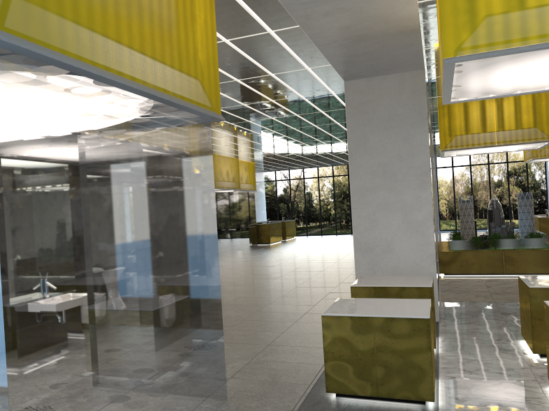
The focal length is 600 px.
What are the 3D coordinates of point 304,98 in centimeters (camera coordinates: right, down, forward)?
(84, -332, 1945)

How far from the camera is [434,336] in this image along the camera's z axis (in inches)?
434

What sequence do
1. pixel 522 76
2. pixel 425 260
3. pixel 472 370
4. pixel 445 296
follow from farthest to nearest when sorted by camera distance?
pixel 445 296, pixel 425 260, pixel 472 370, pixel 522 76

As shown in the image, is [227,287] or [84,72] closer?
[84,72]

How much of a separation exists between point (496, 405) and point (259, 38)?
7374mm

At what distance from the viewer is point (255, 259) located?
31.8 m

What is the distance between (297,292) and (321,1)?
11.6m

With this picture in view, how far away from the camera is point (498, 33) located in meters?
7.35

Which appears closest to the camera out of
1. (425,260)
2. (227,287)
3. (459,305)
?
(425,260)

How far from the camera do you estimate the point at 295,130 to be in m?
27.2

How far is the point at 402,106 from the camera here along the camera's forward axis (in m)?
14.1

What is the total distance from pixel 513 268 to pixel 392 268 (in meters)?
8.75

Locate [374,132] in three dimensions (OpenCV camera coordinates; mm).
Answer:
(2093, -1606, 14250)

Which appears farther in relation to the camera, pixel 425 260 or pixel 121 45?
pixel 425 260

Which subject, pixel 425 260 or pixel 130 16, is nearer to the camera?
pixel 130 16

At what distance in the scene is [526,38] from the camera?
23.9 ft

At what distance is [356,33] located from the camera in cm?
1043

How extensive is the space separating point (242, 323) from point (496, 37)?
856 cm

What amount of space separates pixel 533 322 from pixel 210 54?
6.65 m

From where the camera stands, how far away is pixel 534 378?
31.6 ft

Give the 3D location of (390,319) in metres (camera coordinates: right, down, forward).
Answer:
(1.40, 1.46, 8.21)

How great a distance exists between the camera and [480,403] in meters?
8.41

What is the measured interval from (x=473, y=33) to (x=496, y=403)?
4526mm
